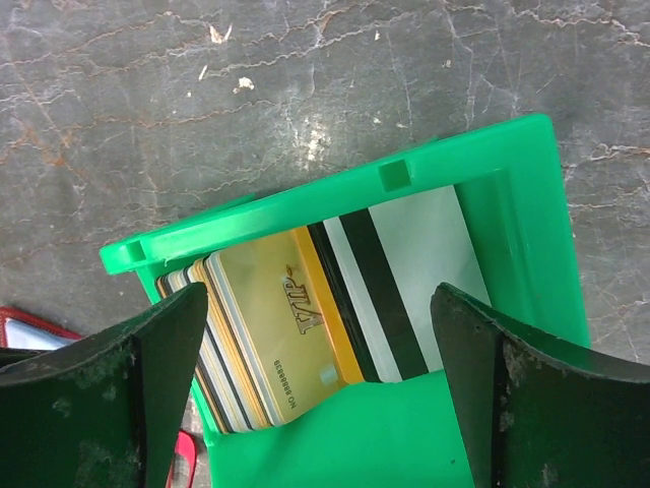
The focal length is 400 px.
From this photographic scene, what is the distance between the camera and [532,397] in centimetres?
8.0

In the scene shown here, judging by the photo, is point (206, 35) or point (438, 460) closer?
point (438, 460)

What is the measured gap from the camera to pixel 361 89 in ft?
0.554

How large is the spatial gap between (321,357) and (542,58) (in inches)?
6.06

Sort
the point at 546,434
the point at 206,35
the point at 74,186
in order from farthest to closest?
the point at 74,186 → the point at 206,35 → the point at 546,434

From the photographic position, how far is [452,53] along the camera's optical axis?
154 millimetres

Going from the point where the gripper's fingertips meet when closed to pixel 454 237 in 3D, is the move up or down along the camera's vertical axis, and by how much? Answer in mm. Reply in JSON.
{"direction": "up", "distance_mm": 21}

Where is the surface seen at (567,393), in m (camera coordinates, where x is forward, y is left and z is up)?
(0.068, -0.042, -0.026)

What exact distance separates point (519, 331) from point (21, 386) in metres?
0.100

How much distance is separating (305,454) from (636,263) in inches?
6.17

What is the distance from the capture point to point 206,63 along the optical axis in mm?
188

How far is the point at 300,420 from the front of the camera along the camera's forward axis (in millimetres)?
186

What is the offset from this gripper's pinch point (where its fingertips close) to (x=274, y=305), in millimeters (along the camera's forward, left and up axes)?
(29, 20, -9)

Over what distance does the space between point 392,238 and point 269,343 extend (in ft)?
0.234

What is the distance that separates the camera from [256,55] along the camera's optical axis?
0.179 meters

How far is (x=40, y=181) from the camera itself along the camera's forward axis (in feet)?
0.808

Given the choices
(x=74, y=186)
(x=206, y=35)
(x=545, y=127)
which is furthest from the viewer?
(x=74, y=186)

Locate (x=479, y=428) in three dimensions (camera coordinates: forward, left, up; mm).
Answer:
(106, -42, -49)

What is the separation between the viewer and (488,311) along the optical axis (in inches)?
4.38

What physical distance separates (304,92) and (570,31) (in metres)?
0.104

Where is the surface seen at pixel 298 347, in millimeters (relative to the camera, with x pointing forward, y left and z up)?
(184, 12, -47)

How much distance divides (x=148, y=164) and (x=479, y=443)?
20.1 cm

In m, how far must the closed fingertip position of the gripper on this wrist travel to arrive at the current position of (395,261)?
0.041

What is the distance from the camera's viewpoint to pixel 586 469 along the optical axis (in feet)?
0.222

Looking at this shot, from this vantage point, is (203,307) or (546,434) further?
(203,307)

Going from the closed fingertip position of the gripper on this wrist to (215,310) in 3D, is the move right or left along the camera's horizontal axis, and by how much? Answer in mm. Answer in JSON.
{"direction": "left", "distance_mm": 44}

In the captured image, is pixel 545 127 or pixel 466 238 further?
pixel 466 238
